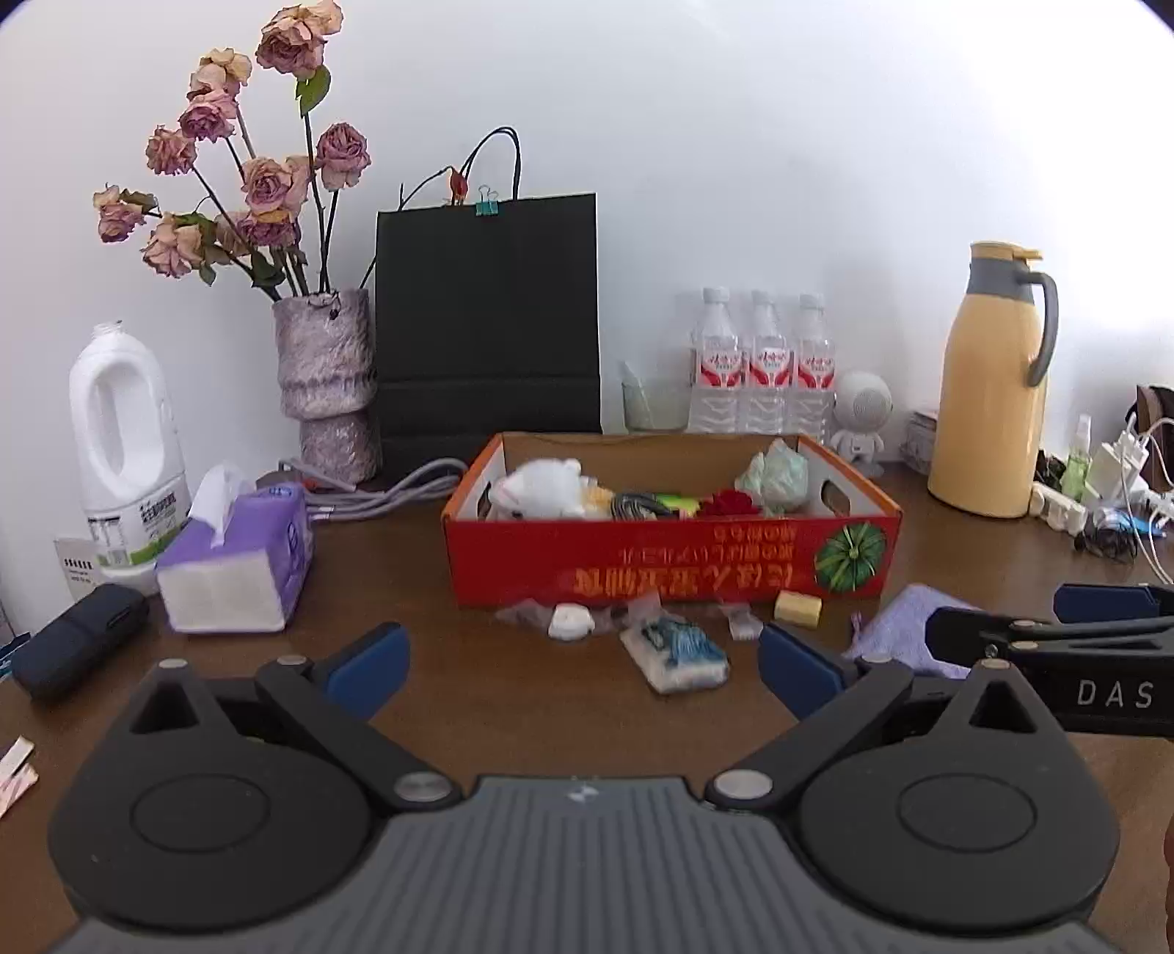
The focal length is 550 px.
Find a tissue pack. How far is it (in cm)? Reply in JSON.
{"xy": [242, 584], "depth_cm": 31.8}
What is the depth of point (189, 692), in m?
0.07
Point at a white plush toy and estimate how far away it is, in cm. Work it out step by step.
Pixel: (544, 488)
Edges: (490, 489), (583, 489)
Span in pixels = 583 - 490 = 93 px
Actual span: about 6.1 cm
Depth = focal length * actual span / span in pixels = 550 * 6.1 / 93 = 36.1 cm
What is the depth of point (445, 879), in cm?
4.3
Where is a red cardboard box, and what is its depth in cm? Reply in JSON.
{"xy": [833, 548], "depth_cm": 35.6}
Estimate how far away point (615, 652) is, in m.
0.33
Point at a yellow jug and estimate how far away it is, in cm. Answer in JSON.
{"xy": [996, 359], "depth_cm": 45.7}
